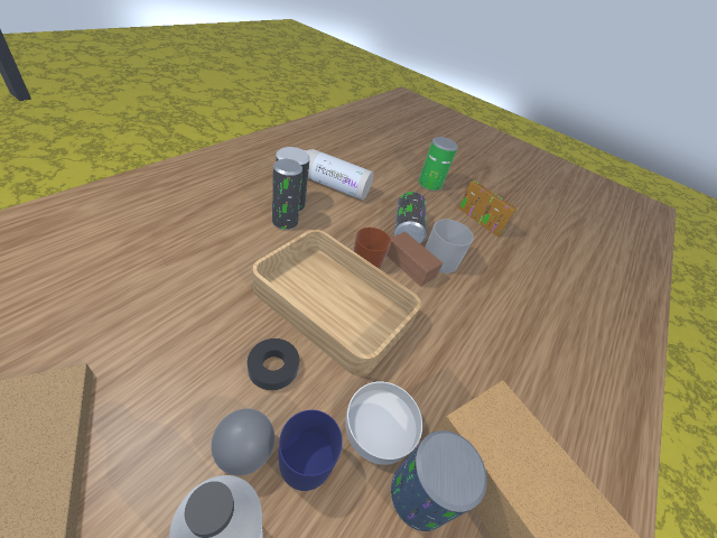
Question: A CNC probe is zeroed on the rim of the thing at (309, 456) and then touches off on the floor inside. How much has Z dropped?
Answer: 6.0 cm

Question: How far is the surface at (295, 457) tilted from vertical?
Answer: 90°

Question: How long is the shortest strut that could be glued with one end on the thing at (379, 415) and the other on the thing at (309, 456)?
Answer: 2.3 cm

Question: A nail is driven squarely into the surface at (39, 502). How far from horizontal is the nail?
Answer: 90°

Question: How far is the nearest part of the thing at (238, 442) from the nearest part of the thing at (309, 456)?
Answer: 0.7 cm

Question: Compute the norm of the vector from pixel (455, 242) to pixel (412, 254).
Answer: 12.8 cm

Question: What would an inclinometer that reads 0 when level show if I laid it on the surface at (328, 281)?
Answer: 0°

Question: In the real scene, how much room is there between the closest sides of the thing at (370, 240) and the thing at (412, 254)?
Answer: 1.0 cm

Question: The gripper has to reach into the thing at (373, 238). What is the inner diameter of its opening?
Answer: 6.5 cm

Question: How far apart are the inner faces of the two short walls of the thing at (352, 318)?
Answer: 23.8 cm

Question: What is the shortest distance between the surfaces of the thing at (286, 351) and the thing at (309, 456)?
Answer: 6.6 cm

